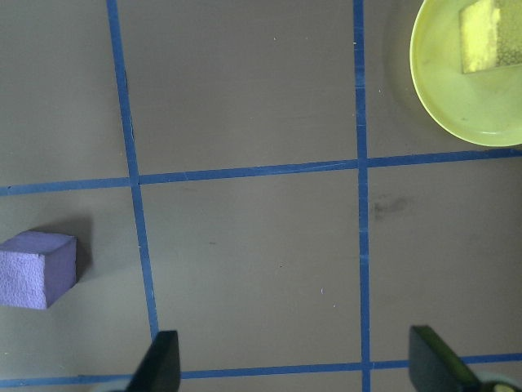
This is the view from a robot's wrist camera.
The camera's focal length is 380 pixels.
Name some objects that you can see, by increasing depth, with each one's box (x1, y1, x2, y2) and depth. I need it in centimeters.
- yellow sponge: [460, 0, 522, 74]; 31.5 cm
- purple foam block: [0, 231, 76, 309]; 36.5 cm
- yellow plate: [410, 0, 522, 146]; 38.0 cm

